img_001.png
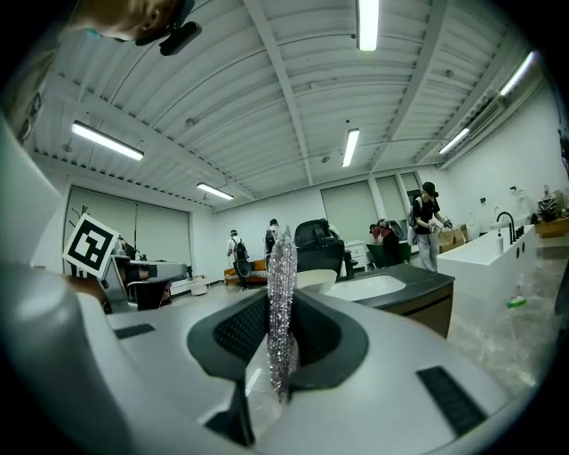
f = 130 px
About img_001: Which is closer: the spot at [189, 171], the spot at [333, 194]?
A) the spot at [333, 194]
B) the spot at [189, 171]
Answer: B
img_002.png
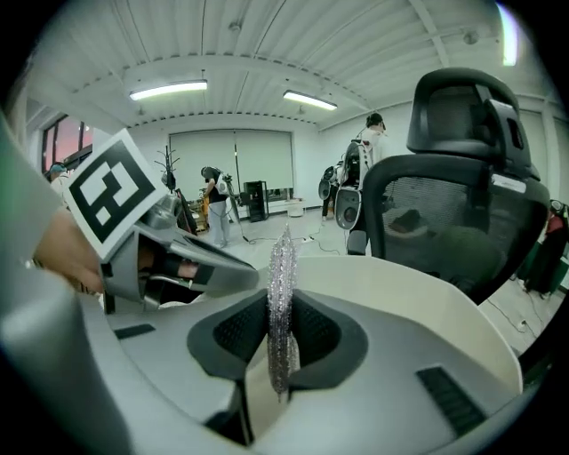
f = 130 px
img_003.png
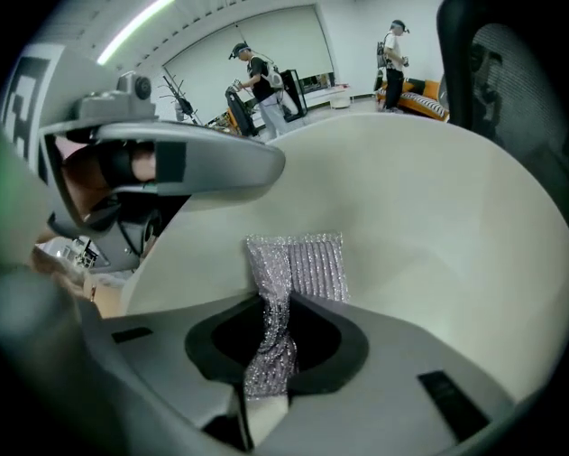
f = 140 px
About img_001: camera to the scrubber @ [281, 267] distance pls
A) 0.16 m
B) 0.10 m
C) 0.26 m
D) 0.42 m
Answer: B
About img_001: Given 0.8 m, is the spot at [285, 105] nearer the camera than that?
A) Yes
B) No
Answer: B
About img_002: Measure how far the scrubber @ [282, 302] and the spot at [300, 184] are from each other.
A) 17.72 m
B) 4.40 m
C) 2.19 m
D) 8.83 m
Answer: B
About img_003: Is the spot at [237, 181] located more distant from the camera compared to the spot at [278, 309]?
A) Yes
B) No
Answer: B
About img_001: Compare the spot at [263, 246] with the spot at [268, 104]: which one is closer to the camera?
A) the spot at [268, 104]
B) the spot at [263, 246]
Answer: A
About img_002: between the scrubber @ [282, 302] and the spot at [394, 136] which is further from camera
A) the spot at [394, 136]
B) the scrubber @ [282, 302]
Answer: A
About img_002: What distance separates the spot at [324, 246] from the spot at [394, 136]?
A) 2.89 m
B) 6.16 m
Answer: A
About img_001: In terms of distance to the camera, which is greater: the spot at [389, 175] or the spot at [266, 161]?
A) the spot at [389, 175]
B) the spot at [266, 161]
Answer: A
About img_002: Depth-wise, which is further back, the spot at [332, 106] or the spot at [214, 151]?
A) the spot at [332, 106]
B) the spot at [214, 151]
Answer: B
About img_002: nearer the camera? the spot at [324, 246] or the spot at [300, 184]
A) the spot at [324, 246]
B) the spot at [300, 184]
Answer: A
